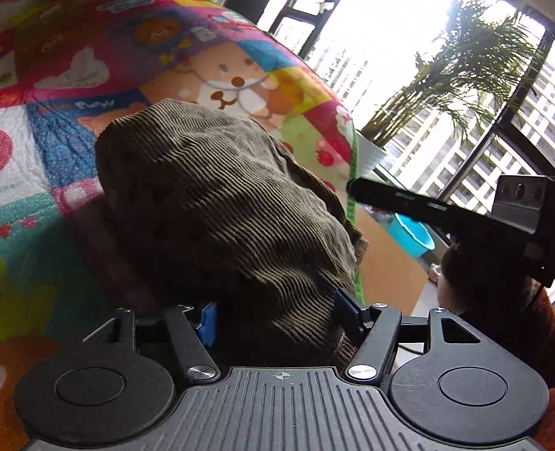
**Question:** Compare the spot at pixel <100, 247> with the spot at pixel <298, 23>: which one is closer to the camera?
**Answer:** In this photo, of the spot at pixel <100, 247> and the spot at pixel <298, 23>, the one closer to the camera is the spot at pixel <100, 247>.

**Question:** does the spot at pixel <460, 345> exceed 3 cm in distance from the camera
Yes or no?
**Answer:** Yes.

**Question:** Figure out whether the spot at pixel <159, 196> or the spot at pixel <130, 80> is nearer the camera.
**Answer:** Between the spot at pixel <159, 196> and the spot at pixel <130, 80>, the nearer to the camera turns out to be the spot at pixel <159, 196>.

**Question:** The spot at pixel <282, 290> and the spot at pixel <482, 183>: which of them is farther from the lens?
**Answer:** Of the spot at pixel <282, 290> and the spot at pixel <482, 183>, the camera is farther from the spot at pixel <482, 183>.

